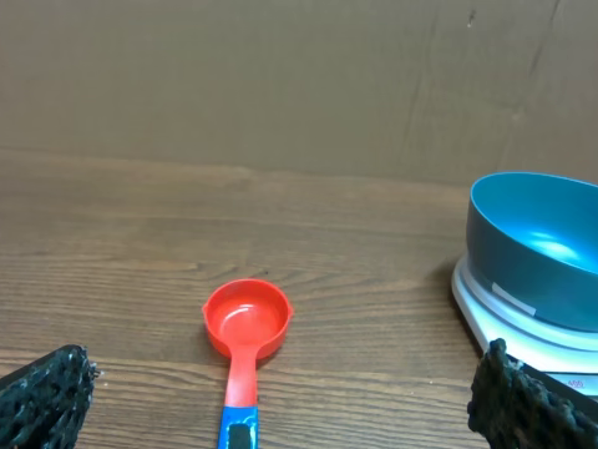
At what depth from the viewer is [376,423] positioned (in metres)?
0.267

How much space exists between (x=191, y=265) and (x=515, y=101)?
1.591ft

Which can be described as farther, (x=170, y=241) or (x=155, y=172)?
(x=155, y=172)

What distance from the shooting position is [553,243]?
1.296 feet

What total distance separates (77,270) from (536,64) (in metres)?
0.603

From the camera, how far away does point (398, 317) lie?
1.171 feet

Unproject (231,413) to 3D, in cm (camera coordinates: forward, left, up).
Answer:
(24.4, 4.1, -11.5)

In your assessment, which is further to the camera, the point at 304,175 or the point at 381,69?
the point at 304,175

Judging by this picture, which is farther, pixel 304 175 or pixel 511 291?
pixel 304 175

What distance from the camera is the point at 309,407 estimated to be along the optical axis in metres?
0.272

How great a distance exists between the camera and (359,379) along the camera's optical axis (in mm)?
296

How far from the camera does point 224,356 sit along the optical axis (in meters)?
0.302

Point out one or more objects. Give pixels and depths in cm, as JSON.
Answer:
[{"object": "bright blue bowl", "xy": [573, 251], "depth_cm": 38.7}, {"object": "brown cardboard wall", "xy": [288, 75], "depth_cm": 54.7}]

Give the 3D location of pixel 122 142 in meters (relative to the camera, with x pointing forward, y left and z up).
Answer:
(0.597, 0.264, 0.122)

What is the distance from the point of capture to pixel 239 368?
0.874 ft

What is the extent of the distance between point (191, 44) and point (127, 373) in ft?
1.385

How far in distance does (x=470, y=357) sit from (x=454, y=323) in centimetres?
3.7

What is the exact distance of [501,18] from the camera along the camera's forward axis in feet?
1.675
